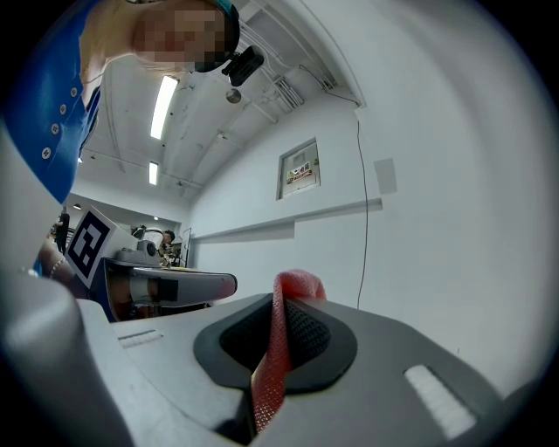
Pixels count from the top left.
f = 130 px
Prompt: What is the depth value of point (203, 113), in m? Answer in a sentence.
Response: From where the picture was taken, point (203, 113) is about 1.60 m away.

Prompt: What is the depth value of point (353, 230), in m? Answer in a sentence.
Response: From where the picture was taken, point (353, 230) is about 0.77 m away.

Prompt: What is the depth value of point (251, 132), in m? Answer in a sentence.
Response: From where the picture was taken, point (251, 132) is about 1.90 m away.

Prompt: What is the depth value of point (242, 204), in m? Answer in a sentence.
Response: From where the picture was taken, point (242, 204) is about 1.69 m away.

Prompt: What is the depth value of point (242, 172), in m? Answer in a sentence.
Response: From where the picture was taken, point (242, 172) is about 1.92 m away.

